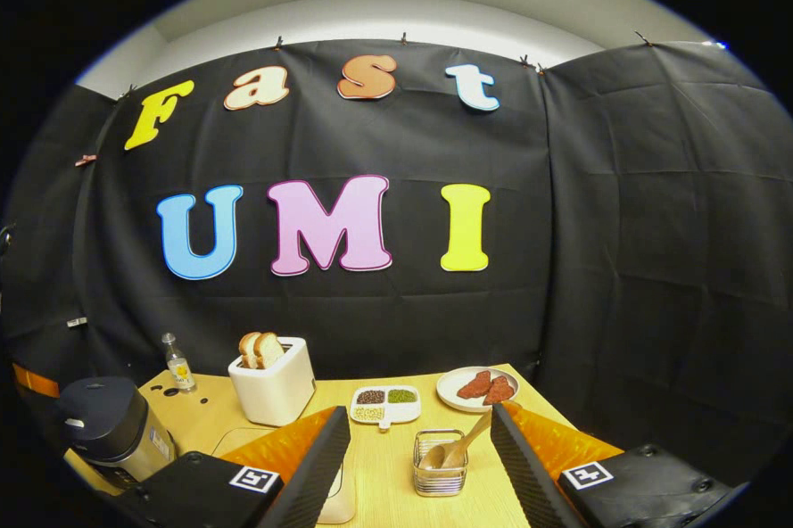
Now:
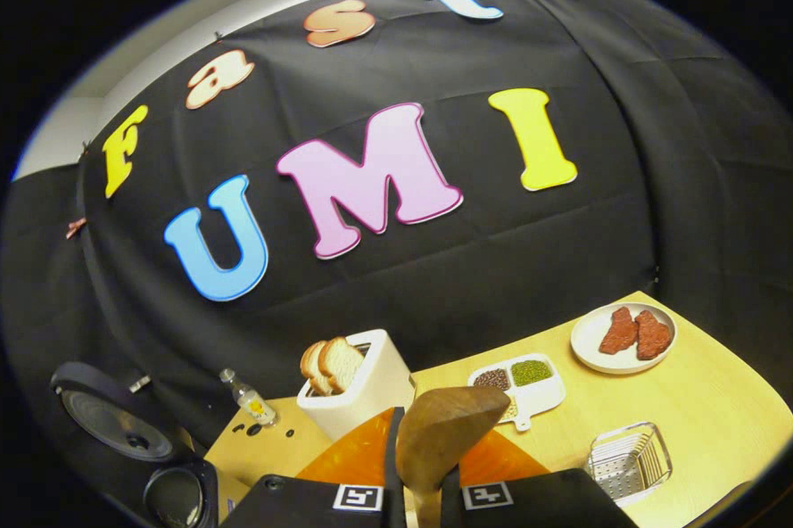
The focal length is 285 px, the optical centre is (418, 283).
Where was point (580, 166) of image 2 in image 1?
[492, 259]
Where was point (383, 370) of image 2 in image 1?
[295, 366]
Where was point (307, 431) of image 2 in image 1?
[220, 400]
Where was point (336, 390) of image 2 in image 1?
[260, 366]
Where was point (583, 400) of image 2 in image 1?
[432, 421]
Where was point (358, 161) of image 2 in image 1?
[327, 210]
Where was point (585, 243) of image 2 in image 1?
[477, 317]
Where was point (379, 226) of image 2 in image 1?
[325, 264]
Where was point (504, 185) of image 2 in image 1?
[426, 261]
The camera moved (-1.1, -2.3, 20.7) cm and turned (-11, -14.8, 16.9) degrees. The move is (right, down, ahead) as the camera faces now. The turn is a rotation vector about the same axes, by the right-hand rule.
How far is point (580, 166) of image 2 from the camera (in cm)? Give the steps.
In image 1: (492, 259)
Lens distortion: too large to triangulate
Estimated depth ≈ 62.6 cm
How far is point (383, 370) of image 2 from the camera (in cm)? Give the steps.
In image 1: (295, 366)
Lens distortion: too large to triangulate
Estimated depth ≈ 46.1 cm
